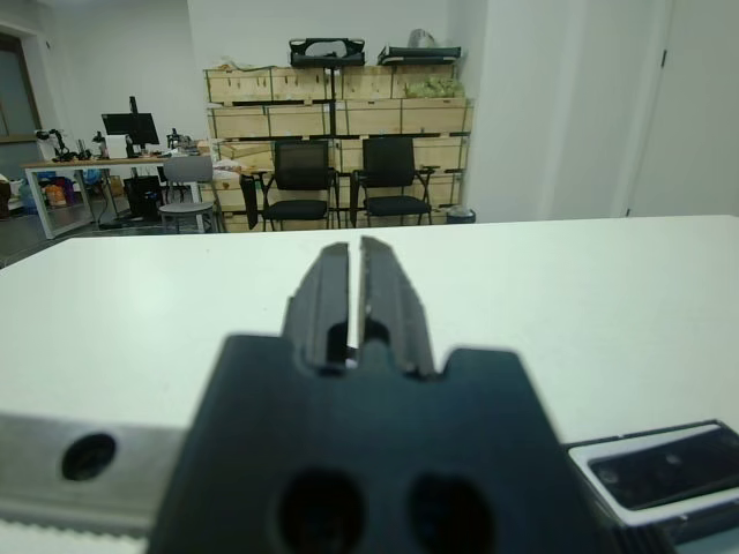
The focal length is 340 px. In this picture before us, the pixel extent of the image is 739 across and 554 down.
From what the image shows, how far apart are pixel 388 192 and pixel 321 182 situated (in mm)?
566

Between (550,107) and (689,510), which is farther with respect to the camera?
(550,107)

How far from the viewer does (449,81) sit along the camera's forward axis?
8.236 feet

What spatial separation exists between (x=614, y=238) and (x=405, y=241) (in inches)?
13.94

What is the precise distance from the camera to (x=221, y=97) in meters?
2.369

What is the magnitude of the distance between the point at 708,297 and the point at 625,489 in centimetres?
36.0

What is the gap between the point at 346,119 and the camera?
2.422 m

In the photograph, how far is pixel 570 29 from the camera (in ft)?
6.713

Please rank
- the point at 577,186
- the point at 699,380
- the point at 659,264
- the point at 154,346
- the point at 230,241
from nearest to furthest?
the point at 699,380
the point at 154,346
the point at 659,264
the point at 230,241
the point at 577,186

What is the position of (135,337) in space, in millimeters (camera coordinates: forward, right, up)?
(351, -220, -61)

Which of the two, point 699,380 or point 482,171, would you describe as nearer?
point 699,380

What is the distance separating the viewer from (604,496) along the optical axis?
15.9 cm

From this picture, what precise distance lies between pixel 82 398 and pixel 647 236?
0.805 meters

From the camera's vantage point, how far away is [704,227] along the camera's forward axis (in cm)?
61.6

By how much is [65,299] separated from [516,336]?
54.2cm

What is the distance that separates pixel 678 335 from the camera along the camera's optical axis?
1.033 ft

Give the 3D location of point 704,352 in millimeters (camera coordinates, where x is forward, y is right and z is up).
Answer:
(288, 310, -64)

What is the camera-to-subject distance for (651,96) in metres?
2.078

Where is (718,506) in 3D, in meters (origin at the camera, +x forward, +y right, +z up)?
(0.151, 0.177, -0.109)

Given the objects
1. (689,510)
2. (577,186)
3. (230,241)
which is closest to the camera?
(689,510)

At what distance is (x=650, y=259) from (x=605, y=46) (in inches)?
93.34

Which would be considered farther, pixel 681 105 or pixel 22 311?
pixel 681 105

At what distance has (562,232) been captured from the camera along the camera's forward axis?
623 millimetres
